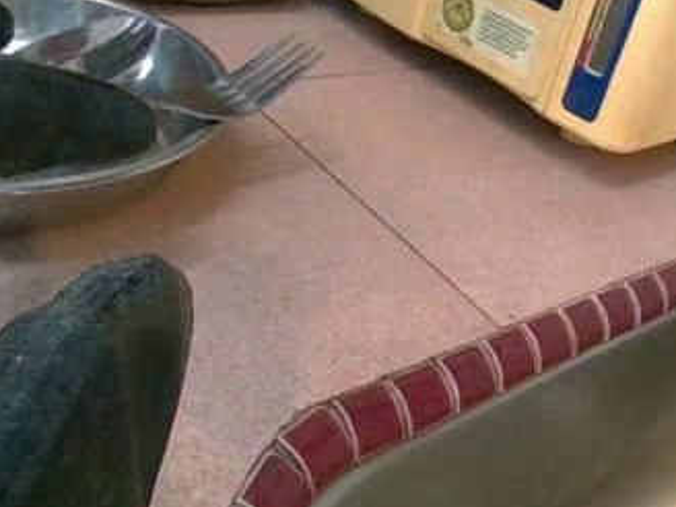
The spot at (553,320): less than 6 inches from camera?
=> no
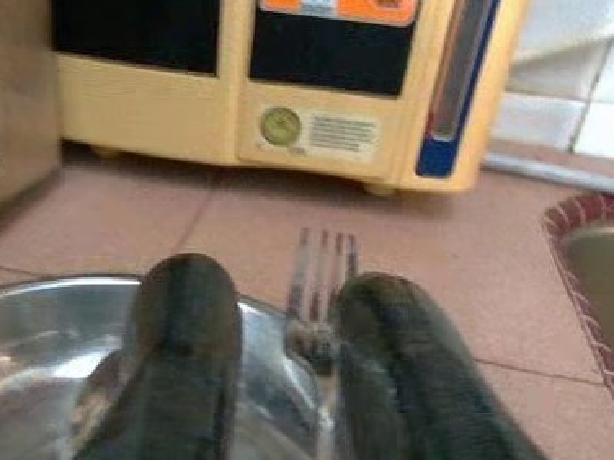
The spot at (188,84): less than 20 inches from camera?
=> yes
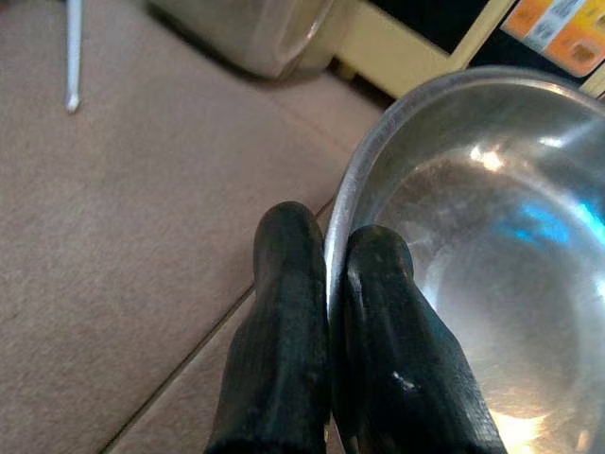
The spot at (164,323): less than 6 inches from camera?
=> yes
